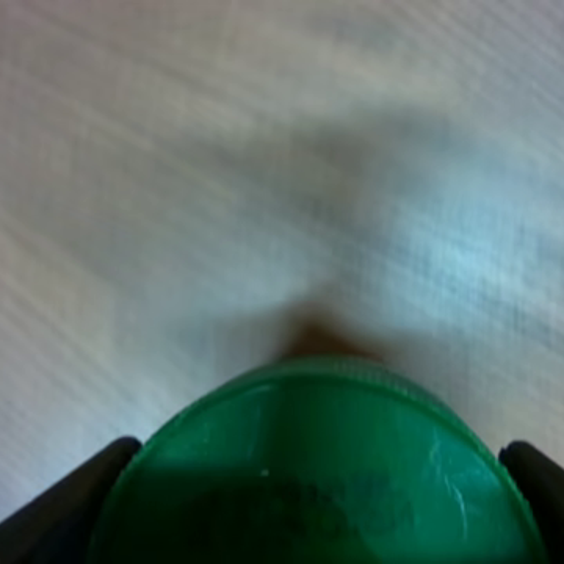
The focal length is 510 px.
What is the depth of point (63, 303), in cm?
16.1
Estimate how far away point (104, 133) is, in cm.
15.7
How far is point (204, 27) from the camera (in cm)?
15.3
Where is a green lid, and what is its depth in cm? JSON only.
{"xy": [317, 467], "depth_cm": 7.0}
